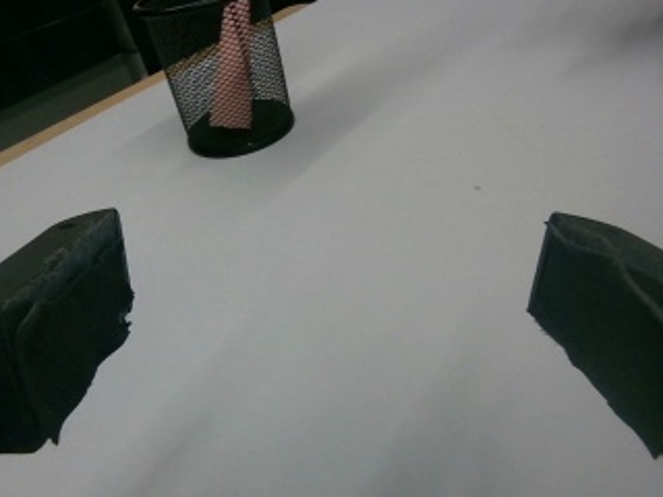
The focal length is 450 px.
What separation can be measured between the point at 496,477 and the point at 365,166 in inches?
7.43

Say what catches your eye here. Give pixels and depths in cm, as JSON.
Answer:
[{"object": "cup", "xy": [218, 79], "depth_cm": 28.2}]

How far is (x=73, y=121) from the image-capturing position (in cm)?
47.0

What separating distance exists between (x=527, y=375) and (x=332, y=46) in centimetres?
40.6

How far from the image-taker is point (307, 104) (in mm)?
365

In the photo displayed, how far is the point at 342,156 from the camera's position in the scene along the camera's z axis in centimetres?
29.3

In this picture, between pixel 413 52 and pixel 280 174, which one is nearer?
pixel 280 174

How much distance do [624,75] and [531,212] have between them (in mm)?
173

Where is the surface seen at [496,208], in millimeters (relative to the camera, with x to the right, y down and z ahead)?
(82, -20, 231)

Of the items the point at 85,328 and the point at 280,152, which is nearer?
the point at 85,328

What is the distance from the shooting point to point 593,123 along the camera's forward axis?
0.281 metres

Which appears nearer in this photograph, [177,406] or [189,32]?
[177,406]

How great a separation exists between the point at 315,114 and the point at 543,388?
257 millimetres

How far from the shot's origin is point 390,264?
0.211m

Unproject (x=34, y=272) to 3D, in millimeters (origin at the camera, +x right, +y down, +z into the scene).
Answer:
(-48, 4, 69)

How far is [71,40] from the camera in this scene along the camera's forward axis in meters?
1.590

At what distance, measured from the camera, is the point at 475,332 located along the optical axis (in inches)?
6.91

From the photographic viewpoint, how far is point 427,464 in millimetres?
140
